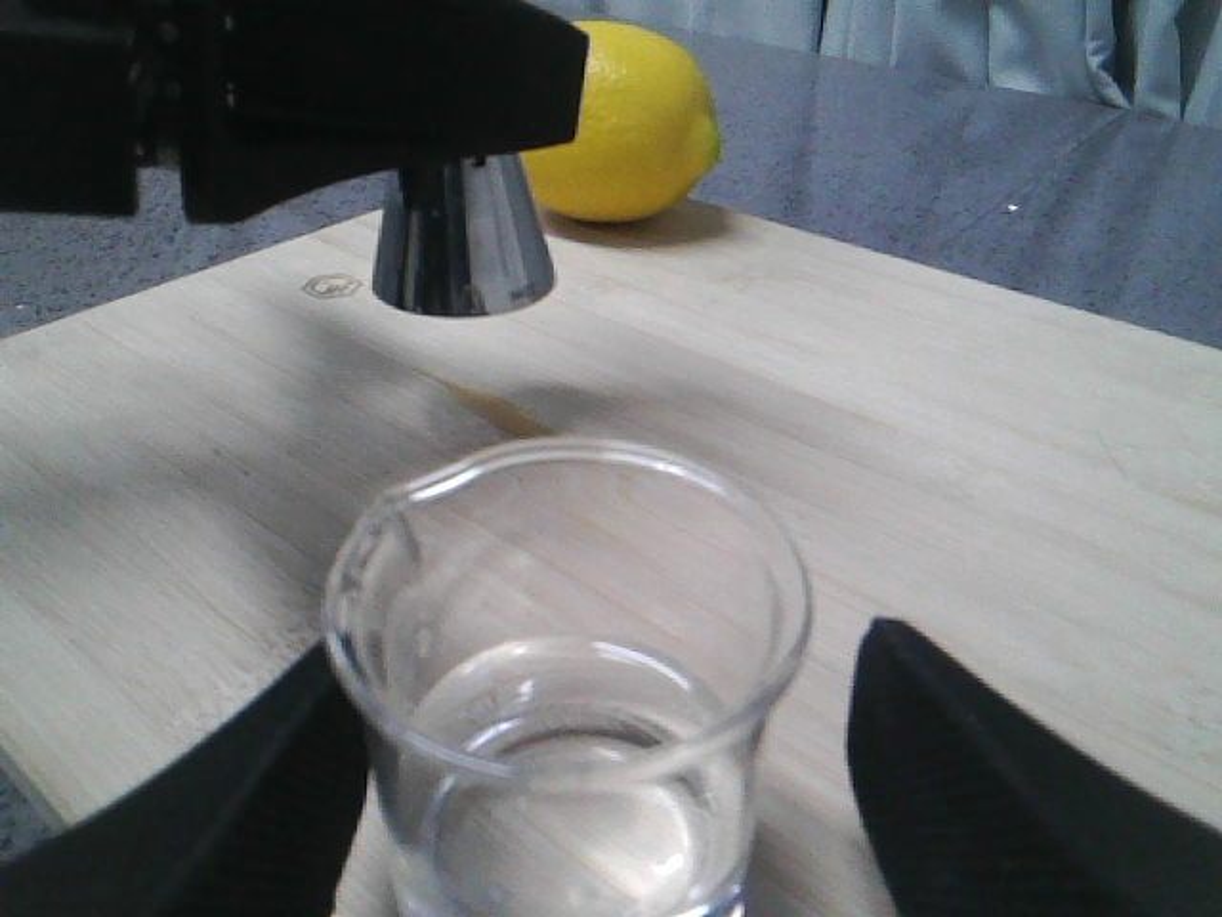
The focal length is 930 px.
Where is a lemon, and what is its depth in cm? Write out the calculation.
Pixel: (646, 142)
Endpoints: (595, 221), (666, 39)
Span in pixels = √((666 − 595)² + (221 − 39)²) = 195 px
Physical span ≈ 6.0 cm
Distance = focal length × physical span / span in pixels = 930 × 6.0 / 195 = 28.6 cm
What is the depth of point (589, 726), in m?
0.139
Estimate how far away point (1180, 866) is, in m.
0.065
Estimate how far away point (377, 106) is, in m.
0.162
